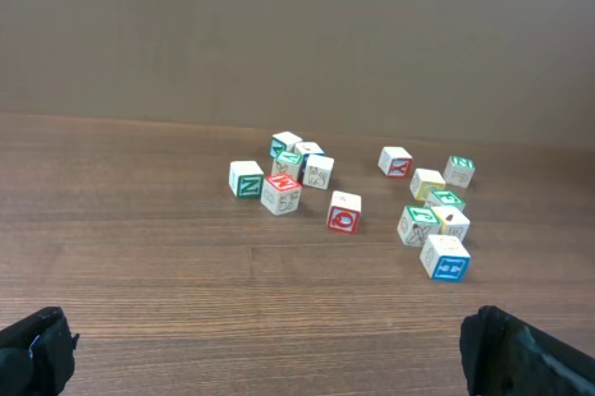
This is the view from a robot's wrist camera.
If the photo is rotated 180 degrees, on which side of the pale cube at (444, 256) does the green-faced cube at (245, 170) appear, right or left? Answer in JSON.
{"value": "right"}

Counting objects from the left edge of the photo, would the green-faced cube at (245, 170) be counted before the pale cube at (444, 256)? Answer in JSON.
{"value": "yes"}

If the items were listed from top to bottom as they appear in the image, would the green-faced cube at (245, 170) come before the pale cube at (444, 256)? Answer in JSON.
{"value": "yes"}

